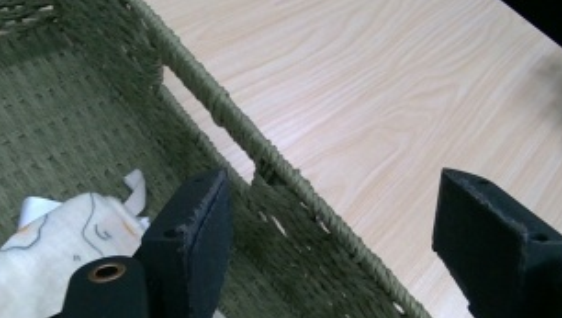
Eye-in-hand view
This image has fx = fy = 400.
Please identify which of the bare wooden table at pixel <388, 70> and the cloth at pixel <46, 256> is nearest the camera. cloth
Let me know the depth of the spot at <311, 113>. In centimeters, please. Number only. 34.5
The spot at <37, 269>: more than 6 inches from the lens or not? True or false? true
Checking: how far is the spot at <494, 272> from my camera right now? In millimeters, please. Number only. 76
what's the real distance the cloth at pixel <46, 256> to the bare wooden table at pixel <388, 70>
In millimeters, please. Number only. 332
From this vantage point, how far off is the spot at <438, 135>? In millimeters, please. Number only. 372
